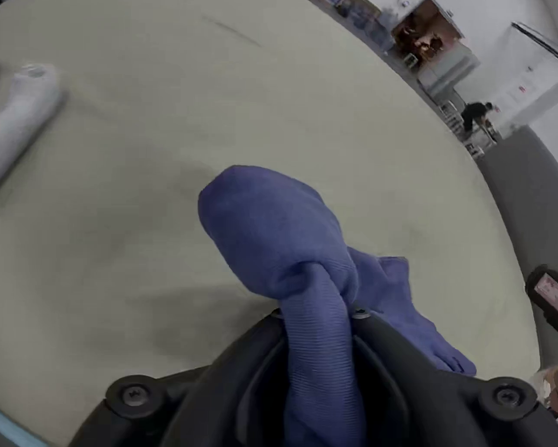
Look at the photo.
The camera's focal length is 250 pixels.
How much more depth does the spot at [444, 196] have than the spot at [396, 171]?
=> 11.1 centimetres
At what distance from the camera does the spot at [354, 59] appear?
=> 67.7 centimetres
If you stretched a string from the spot at [447, 102] straight to the spot at [354, 59], how long would it be?
=> 626.8 centimetres
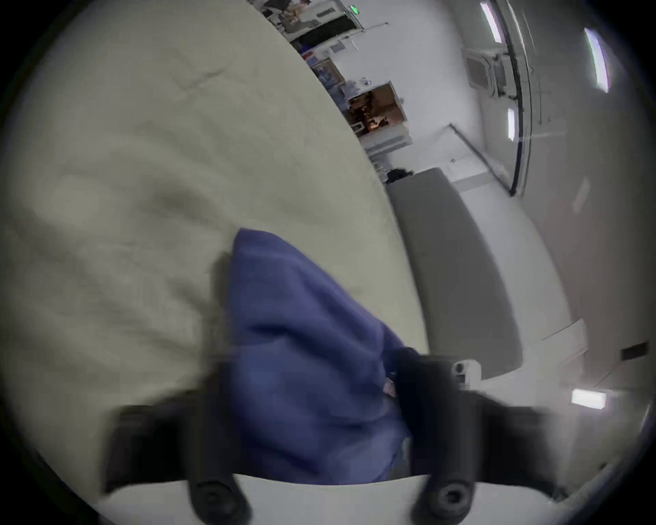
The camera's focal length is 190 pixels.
How much more depth does the spot at [401, 201] have than the spot at [333, 167]?
=> 93.3 centimetres
At what distance from the camera does the spot at [487, 214] appear?
=> 574.5 centimetres
If you stretched a string from the spot at [372, 272] straight to the spot at [487, 214], how long would it be?
=> 833.9 centimetres
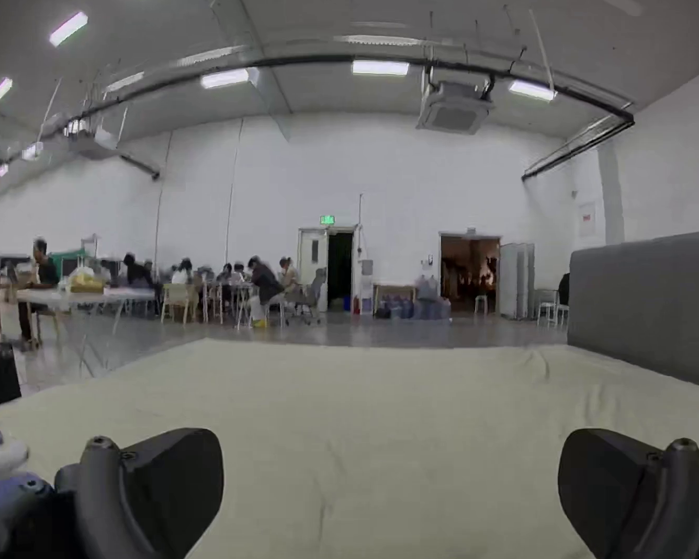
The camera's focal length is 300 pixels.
At what distance from the camera does the spot at [141, 149] appear?
=> 766.7 centimetres
If you stretched a string from the spot at [498, 73] straight to the spot at [141, 149], how long would it be?
=> 1000.4 centimetres
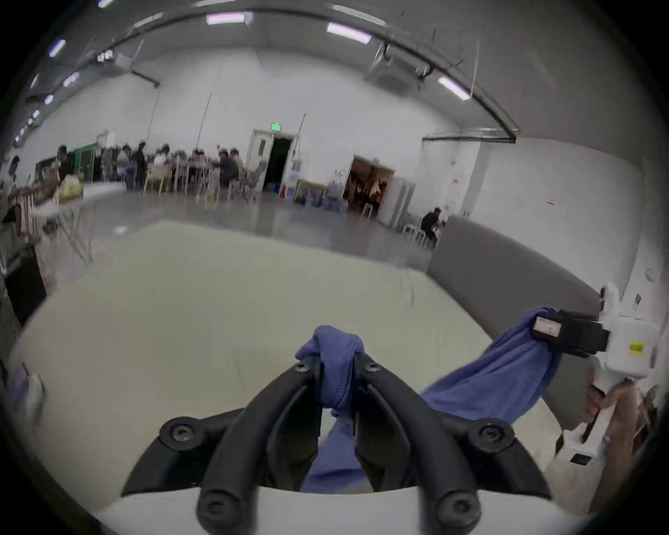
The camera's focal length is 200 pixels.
At what distance from the camera does the spot at [401, 164] appear?
=> 656.0 centimetres
If you stretched a string from the spot at [480, 164] straight to the spot at [361, 126], how long would it be?
=> 483.1 centimetres
